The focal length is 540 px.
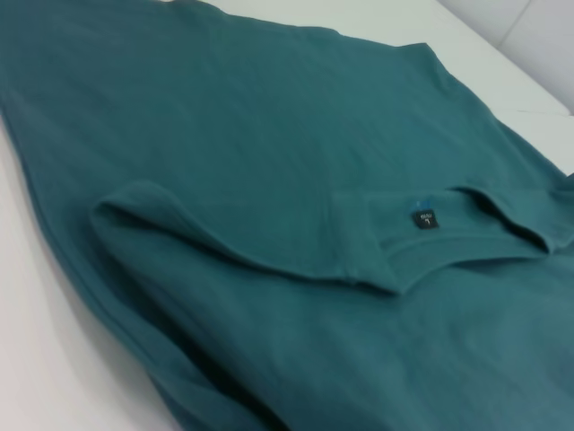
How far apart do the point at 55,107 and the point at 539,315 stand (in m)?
0.330

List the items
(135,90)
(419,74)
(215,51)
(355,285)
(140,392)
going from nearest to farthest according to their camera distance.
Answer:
(140,392) < (355,285) < (135,90) < (215,51) < (419,74)

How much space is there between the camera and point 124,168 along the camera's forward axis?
0.300 m

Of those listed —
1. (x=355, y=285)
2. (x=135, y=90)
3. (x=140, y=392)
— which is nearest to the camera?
(x=140, y=392)

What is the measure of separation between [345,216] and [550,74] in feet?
2.270

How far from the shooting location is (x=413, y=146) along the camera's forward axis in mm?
477

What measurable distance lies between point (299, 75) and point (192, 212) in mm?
230

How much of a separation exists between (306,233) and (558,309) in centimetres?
19.1

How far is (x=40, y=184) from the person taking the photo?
0.266 meters

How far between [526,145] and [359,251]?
0.342 metres

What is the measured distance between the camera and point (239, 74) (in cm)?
43.8

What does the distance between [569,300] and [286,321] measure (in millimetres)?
246

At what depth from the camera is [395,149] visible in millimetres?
459

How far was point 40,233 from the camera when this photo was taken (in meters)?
0.249

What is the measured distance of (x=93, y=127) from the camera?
12.43 inches

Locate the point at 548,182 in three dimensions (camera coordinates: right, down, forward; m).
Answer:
(0.263, -0.036, 0.544)

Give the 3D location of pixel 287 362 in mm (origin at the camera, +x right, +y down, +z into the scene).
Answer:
(3, 62, 239)

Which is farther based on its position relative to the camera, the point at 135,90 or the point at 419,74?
the point at 419,74

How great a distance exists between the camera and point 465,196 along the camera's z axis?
1.456ft

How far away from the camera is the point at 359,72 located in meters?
0.545

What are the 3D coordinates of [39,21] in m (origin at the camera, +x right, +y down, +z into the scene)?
(-0.161, -0.131, 0.367)

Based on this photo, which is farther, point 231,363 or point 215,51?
point 215,51

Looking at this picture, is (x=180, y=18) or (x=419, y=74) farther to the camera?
(x=419, y=74)
